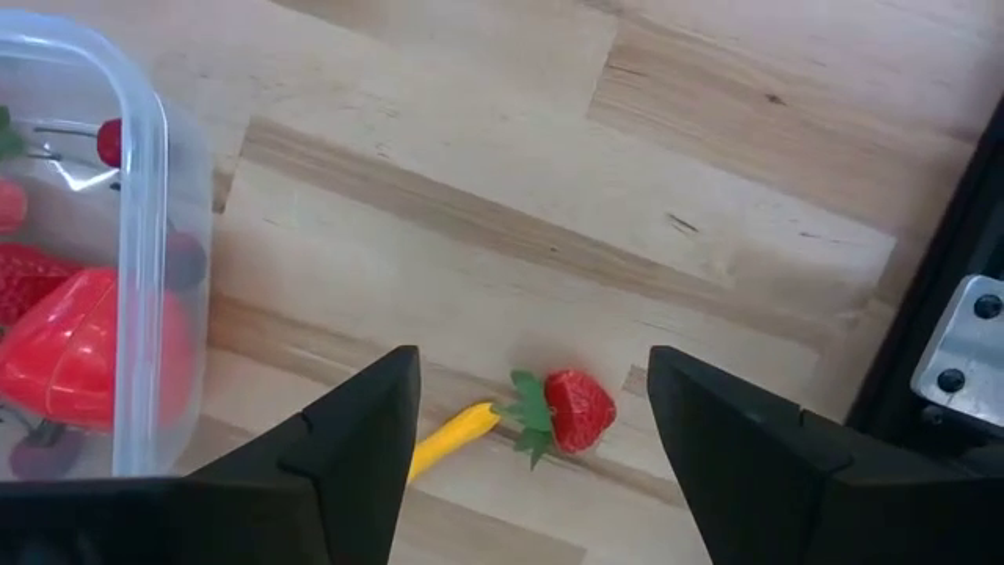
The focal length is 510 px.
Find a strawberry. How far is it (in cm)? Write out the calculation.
Pixel: (562, 410)
Opposite edges: (538, 378), (579, 451)
Size in the image = sqrt((579 - 538)^2 + (451 - 378)^2) = 84 px
True size ≈ 3.2 cm
Distance = focal length * true size / size in the image = 510 * 3.2 / 84 = 19.4 cm
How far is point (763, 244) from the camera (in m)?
0.211
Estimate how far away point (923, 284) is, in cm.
20.7
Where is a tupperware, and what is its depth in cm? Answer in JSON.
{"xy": [102, 211], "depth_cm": 21.2}
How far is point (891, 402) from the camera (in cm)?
20.2
